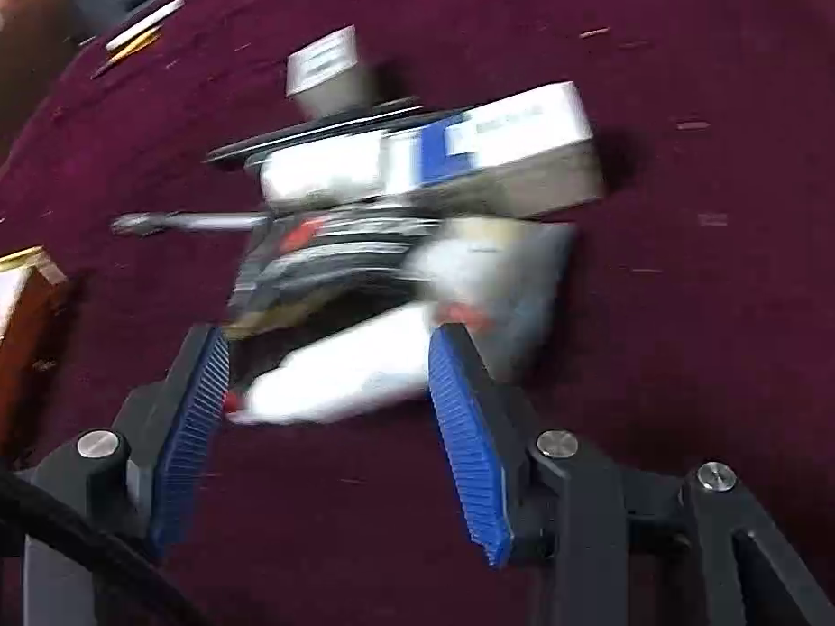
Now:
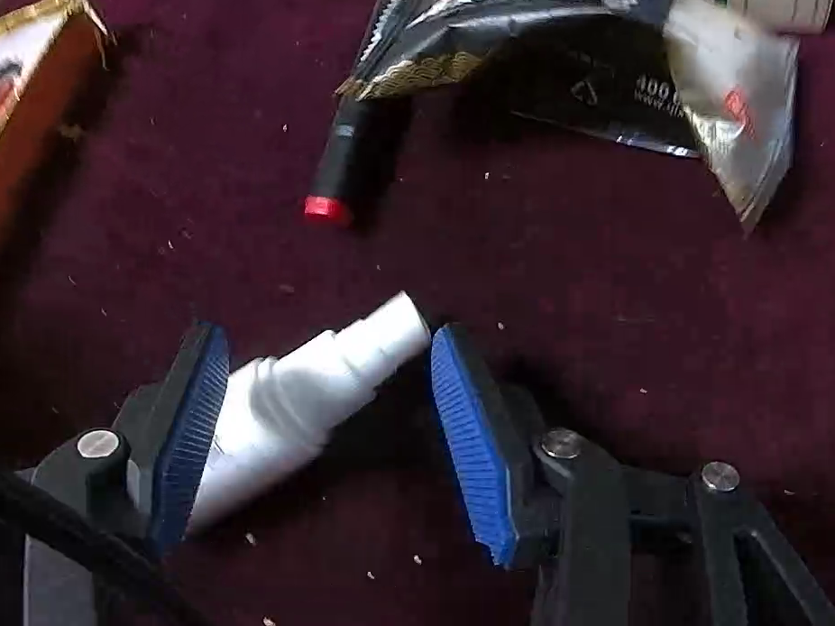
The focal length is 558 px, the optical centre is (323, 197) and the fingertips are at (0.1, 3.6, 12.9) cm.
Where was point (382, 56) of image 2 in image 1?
[244, 305]
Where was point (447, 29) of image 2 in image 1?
[274, 285]
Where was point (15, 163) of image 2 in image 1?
[3, 393]
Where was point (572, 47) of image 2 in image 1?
[372, 285]
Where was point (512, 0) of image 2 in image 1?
[323, 261]
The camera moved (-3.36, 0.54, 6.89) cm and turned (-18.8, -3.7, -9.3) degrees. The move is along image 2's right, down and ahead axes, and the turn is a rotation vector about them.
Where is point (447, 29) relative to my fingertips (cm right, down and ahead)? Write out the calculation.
In image 1: (274, 285)
Lens distortion: small
Corrected for the turn = (274, 285) rotated by (18.8, 3.7, 9.3) degrees = (312, 95)
Disparity in x = 312 − 447 = -135 px
Pixels from centre = 312 − 323 = -11 px
Depth = (focal length × move right − pixels from centre × move ahead) ÷ disparity = (558 × (-3.36) − (-11) × 6.89) ÷ (-135) = (-1874.88 − (-75.79)) ÷ (-135) = -1799.09 ÷ (-135) = 13.3 cm
Right of the camera ≈ 3.1 cm
Down from the camera ≈ -4.2 cm
Offset = (right, down, depth) − fingertips = (3.1, -4.2, 13.3) − (0.1, 3.6, 12.9) = (3.0, -7.8, 0.4) cm
Between the fingers? no
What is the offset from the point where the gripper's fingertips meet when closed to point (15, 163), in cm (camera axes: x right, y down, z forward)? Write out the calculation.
In image 1: (3, 393)
Lens distortion: too large to triangulate
Depth ≈ 24.6 cm
Right of the camera ≈ -15.3 cm
Down from the camera ≈ -1.7 cm
Offset = (right, down, depth) − fingertips = (-15.3, -1.7, 24.6) − (0.1, 3.6, 12.9) = (-15.4, -5.3, 11.7) cm
Between the fingers? no
